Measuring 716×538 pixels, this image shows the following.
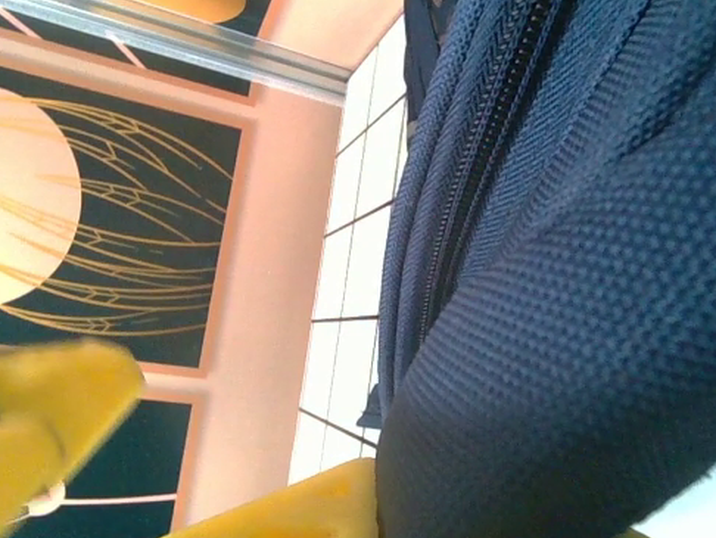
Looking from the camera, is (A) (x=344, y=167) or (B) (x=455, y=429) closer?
(B) (x=455, y=429)

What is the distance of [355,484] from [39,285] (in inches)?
26.95

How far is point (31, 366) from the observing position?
230 millimetres

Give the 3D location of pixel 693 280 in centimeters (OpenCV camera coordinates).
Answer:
(2.7, 0.1, 4.5)

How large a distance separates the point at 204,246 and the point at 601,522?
704 mm

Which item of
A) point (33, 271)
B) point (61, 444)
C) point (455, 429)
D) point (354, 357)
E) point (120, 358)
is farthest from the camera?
point (33, 271)

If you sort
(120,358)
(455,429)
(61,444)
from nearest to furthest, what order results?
1. (455,429)
2. (61,444)
3. (120,358)

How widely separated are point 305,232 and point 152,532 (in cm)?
39.6

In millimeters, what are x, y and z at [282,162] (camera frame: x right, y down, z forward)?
(-98, -138, 766)

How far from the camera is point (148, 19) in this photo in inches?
27.70

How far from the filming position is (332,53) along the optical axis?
73.2 centimetres

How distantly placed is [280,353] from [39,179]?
1.121ft

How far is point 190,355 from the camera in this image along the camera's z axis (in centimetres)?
70.2

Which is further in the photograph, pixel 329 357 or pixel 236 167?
pixel 236 167

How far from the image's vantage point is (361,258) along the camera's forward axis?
552 mm

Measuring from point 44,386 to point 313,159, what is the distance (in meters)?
0.59

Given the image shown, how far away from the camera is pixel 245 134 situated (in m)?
0.76

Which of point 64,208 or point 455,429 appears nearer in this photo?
point 455,429

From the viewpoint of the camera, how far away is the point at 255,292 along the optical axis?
0.73m

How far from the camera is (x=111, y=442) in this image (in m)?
0.67

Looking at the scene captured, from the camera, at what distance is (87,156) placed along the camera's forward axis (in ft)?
2.28

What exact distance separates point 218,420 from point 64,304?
0.22m

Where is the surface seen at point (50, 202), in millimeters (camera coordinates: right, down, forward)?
(-350, -76, 676)
